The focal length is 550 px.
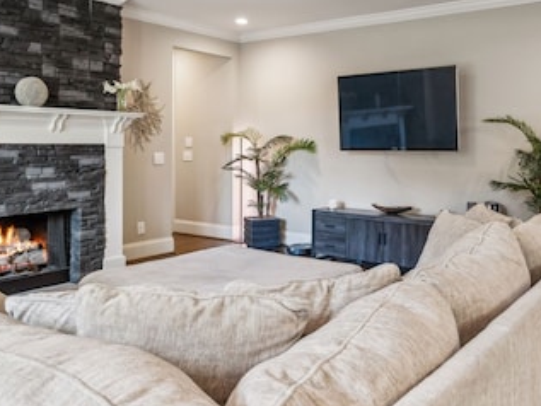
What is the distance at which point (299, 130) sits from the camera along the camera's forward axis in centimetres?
643

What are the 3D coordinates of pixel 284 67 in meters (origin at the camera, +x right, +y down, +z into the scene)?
(0.18, -1.64, 6.47)

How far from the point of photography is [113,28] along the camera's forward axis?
5187 millimetres

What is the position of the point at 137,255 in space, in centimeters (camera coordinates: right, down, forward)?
(-134, 51, 590)

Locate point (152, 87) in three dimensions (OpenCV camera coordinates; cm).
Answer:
(-123, -124, 587)

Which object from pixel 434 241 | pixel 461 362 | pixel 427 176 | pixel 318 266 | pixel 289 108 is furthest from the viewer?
pixel 289 108

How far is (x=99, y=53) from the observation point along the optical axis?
5121mm

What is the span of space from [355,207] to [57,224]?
2978 millimetres

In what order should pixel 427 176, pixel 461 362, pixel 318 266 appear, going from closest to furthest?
1. pixel 461 362
2. pixel 318 266
3. pixel 427 176

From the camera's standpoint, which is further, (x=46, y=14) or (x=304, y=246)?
(x=304, y=246)

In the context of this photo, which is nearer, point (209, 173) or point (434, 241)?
point (434, 241)

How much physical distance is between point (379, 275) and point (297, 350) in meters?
0.48

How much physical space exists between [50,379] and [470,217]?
2.21 meters

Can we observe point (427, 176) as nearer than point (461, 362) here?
No

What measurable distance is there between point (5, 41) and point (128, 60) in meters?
1.31

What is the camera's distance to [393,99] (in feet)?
17.8

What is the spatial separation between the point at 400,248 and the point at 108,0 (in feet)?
11.8

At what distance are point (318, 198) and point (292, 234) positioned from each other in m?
0.58

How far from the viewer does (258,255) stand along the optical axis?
4.16 m

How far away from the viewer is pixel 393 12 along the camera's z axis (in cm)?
545

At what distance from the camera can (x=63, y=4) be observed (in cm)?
481

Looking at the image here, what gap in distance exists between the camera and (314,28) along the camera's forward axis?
609cm

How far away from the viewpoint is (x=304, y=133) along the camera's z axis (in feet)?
21.0
